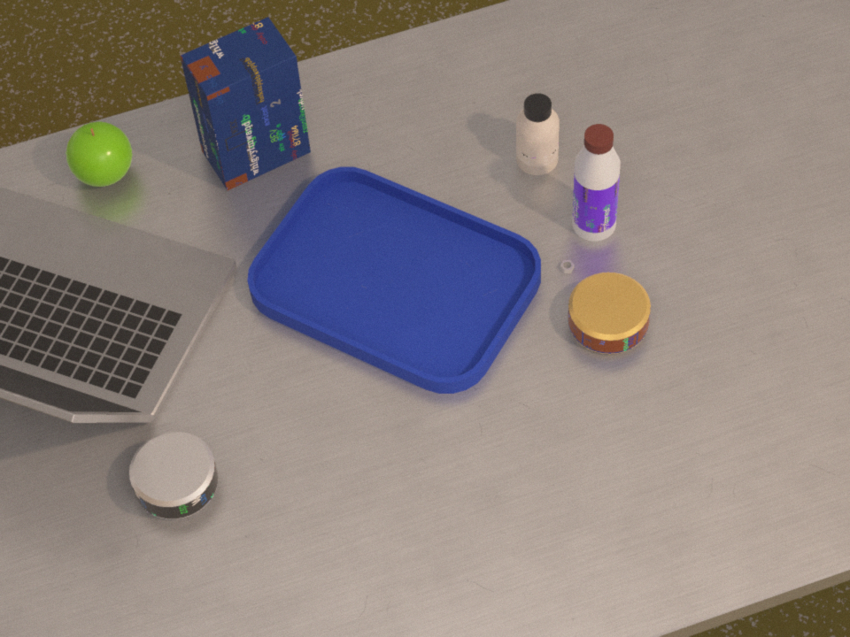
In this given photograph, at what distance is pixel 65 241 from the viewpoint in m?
2.027

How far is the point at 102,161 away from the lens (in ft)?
6.667

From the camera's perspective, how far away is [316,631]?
1.772 m

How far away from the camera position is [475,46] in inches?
85.56

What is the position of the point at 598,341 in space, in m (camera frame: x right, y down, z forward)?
(0.179, 0.023, 1.908)

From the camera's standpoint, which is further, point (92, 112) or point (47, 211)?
point (92, 112)

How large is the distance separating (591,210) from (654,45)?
0.297 m

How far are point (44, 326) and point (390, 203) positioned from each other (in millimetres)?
398

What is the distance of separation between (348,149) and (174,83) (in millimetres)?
1304

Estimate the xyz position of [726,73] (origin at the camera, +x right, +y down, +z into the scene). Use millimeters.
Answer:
(347, -282, 2133)

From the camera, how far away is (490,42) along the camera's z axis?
2176 millimetres

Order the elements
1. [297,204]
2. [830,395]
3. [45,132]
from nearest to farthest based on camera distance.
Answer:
[830,395]
[297,204]
[45,132]

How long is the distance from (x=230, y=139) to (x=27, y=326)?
29.6cm

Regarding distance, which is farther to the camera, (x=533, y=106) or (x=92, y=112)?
(x=92, y=112)

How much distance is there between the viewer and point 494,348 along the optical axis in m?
1.914

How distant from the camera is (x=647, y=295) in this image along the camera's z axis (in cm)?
193.0

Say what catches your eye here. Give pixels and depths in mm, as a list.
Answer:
- box (247, 103): 1976 mm
- can (173, 475): 1833 mm

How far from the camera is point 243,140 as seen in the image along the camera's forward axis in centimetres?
201.8
